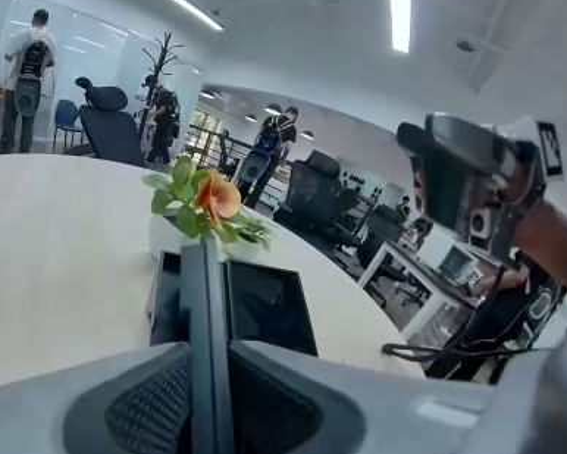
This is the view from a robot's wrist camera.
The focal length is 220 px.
Looking through the camera, the surface at 268,278 is about 18.3 centimetres away.
The surface at 141,275 and the surface at 232,74 are 578.1 centimetres apart.
The surface at 135,134 lies at roughly 103.1 centimetres from the camera.
The camera is separated from the surface at 395,254 by 180.3 centimetres.
From the surface at 49,209 to the surface at 268,278 it is 35.9 centimetres.
The depth of the surface at 49,209 is 22.2 centimetres.
The camera sees the surface at 232,74 at a depth of 461.5 centimetres.
The surface at 40,232 is at a depth of 17.8 centimetres.
